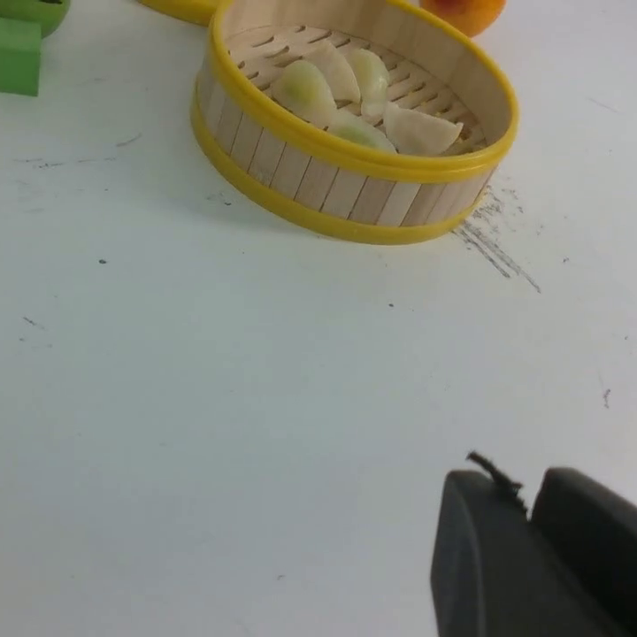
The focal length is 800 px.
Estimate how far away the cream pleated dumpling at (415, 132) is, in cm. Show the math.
Real size: about 5.1 cm
Opposite edges: (383, 123), (451, 144)
Size in the image = sqrt((451 - 383)^2 + (144 - 123)^2) = 71 px
Distance = focal length * real size / size in the image = 800 * 5.1 / 71 = 57.5 cm
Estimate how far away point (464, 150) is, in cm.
56.4
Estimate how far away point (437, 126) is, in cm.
54.1
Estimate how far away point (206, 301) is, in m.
0.457
